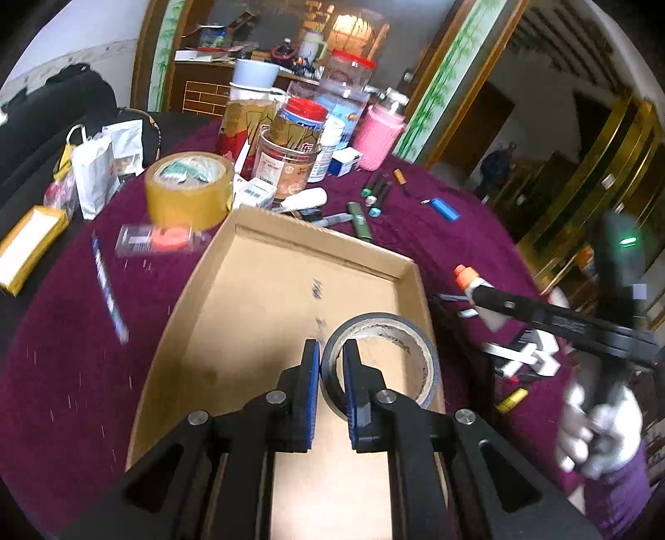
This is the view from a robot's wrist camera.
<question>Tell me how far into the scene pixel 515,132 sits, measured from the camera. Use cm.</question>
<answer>340.9 centimetres.</answer>
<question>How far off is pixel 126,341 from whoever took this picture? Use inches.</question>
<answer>6.0 inches.</answer>
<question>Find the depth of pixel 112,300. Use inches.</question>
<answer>6.3 inches.</answer>
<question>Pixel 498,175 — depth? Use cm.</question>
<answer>251.8 centimetres.</answer>
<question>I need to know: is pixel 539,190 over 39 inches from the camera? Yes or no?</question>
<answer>Yes.</answer>
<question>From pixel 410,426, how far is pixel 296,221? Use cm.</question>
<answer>22.6 centimetres.</answer>
